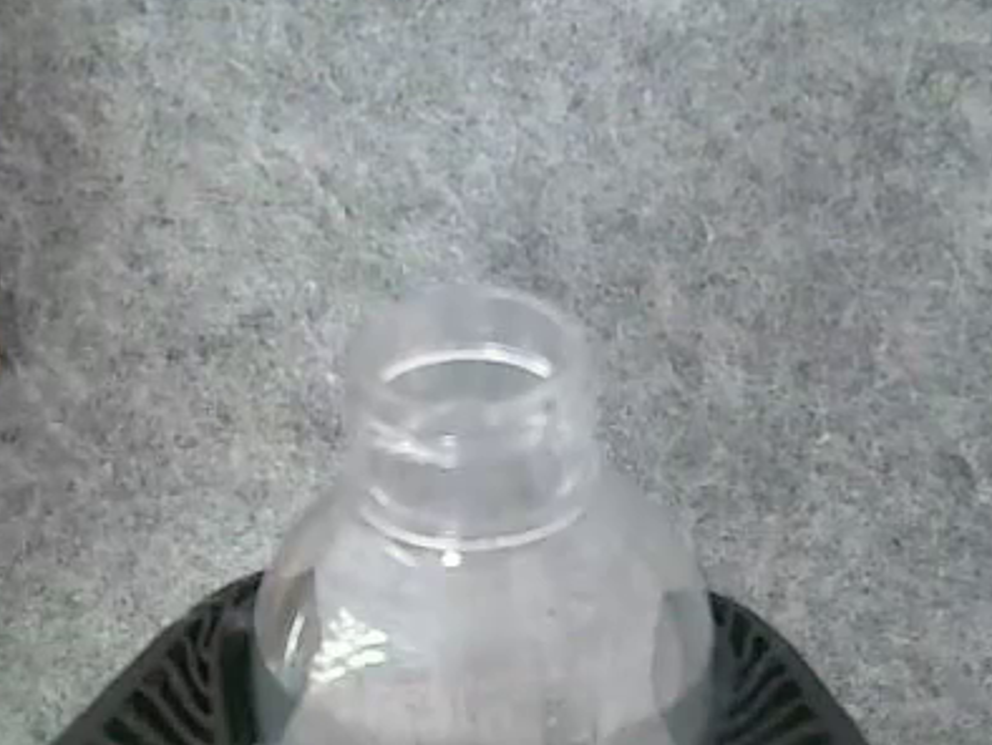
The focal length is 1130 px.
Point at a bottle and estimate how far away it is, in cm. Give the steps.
Position in the image: (482, 675)
Opposite edges: (258, 658), (708, 658)
Size in pixels = 708 - 258 = 450 px
True size ≈ 4.7 cm
Depth = focal length * true size / size in pixels = 1130 * 4.7 / 450 = 11.8 cm
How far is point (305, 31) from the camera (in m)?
0.22
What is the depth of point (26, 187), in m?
0.22
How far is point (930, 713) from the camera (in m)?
0.21
